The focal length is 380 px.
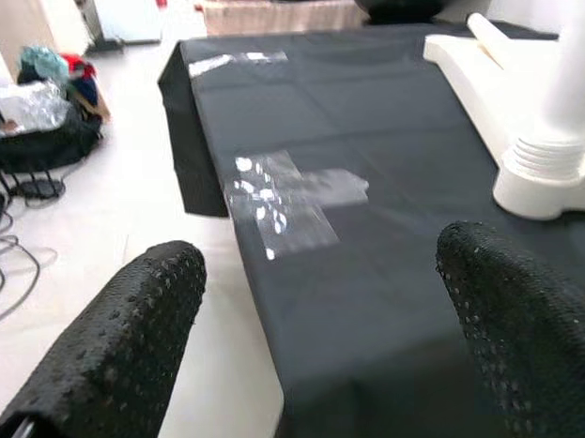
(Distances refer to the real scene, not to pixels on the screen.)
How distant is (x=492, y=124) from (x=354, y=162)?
160 mm

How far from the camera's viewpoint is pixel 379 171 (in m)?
0.36

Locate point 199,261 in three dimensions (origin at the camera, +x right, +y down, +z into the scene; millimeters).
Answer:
(-24, 11, 100)

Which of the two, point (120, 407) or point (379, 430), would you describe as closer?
point (120, 407)

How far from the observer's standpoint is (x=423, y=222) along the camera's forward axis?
0.29m

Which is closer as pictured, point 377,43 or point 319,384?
point 319,384

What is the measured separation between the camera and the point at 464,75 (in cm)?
50.9

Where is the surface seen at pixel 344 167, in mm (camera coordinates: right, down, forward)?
(49, -48, 360)

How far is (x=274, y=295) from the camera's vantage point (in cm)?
24.0

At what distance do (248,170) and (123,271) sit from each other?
0.28m

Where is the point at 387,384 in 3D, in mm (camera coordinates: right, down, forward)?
(50, 86, 198)

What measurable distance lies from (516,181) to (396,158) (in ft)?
0.37

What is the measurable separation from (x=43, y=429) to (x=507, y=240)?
0.292 ft

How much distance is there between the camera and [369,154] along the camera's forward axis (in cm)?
38.0

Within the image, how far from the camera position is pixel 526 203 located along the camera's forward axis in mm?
296

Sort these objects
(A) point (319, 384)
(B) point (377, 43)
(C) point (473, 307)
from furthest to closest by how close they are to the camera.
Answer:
(B) point (377, 43)
(A) point (319, 384)
(C) point (473, 307)

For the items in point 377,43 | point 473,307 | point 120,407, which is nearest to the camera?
point 120,407

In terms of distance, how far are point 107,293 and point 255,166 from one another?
296mm

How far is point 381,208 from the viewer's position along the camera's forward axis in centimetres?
30.9

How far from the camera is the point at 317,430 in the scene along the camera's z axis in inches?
7.62

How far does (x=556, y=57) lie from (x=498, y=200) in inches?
4.39

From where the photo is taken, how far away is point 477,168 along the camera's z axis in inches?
14.35

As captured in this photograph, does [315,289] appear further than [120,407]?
Yes
